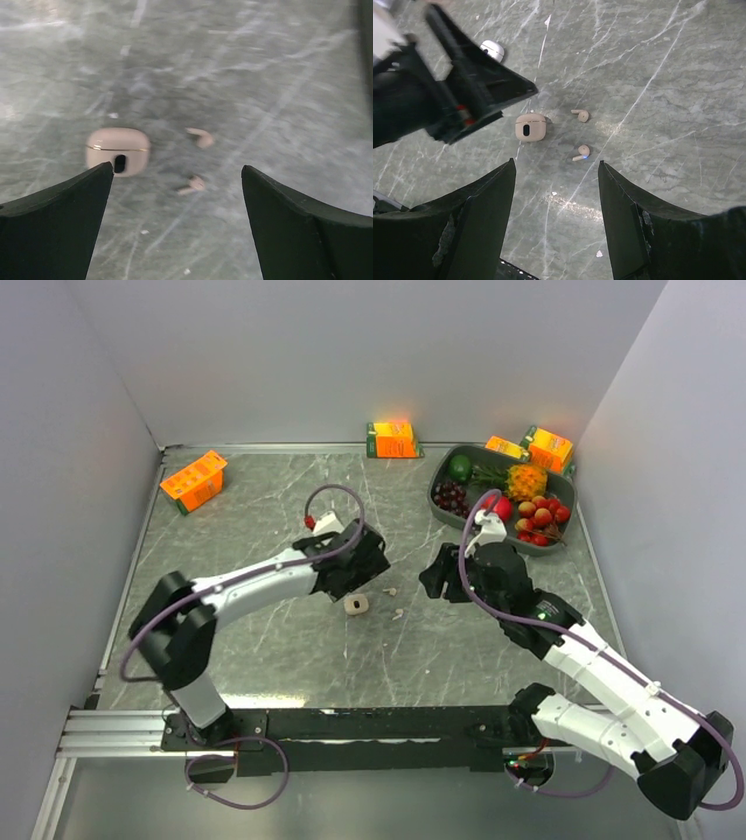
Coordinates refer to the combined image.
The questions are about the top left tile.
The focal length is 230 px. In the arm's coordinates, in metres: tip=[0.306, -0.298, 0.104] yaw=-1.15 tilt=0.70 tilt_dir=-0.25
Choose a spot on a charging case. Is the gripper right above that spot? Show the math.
Charging case: at (116, 151)
Where the gripper would land: (142, 135)
Offset right in the picture ≈ -0.027 m
Offset up in the picture ≈ -0.007 m
Picture right, in the arm's axes = (cos(yaw), sin(yaw)) = (cos(-1.15), sin(-1.15)) = (0.408, -0.913)
Picture up, in the arm's axes = (-sin(yaw), cos(yaw)) = (0.913, 0.408)
Move = offset right * picture right + offset up * picture up = -0.027 * (0.408, -0.913) + (-0.007) * (0.913, 0.408) = (-0.017, 0.022) m
New position = tip + move = (0.306, -0.298) + (-0.017, 0.022) = (0.289, -0.276) m
Length of the move = sqrt((-0.017)^2 + 0.022^2) = 0.028 m
Lined up (within 0.02 m)? 0.028 >= 0.02, so no
